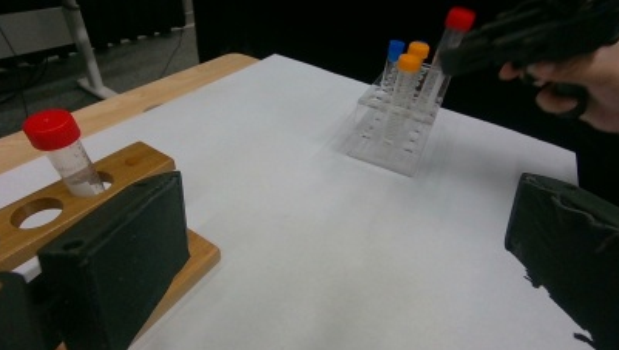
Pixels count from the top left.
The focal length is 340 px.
The tube located at <60, 150> has a depth from the camera of 16.7cm.
Of the pair pixel <108, 31> and pixel <182, 93>, the one farther out is pixel <108, 31>.
The depth of pixel <98, 45> minus the depth of pixel <34, 22> comes out to 65.4cm.
The Euclidean distance from pixel <34, 22> to the tube located at <60, 150> measures 166.2cm.
Weighing pixel <341, 171> against pixel <366, 272> for camera distance, the nearer is pixel <366, 272>.
